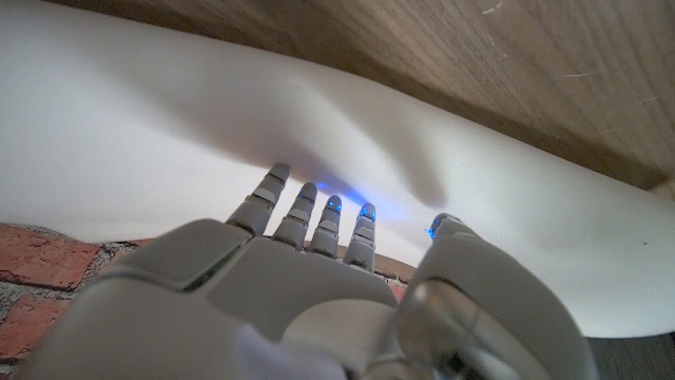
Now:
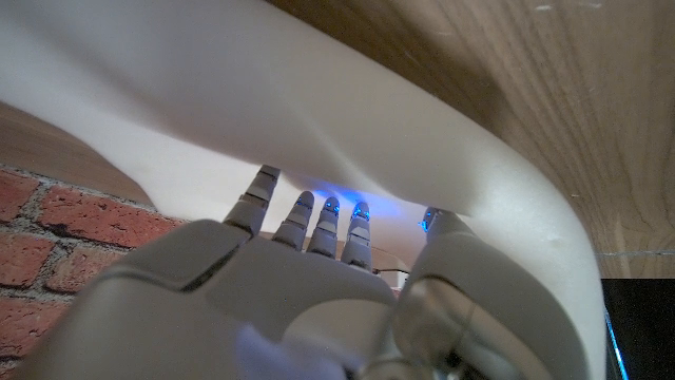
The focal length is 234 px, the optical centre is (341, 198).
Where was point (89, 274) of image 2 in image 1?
hidden
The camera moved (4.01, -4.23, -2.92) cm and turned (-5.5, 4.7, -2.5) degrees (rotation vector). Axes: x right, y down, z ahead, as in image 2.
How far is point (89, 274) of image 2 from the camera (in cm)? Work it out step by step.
In image 1: hidden, so can't triangulate
Estimated depth ≈ 34.0 cm
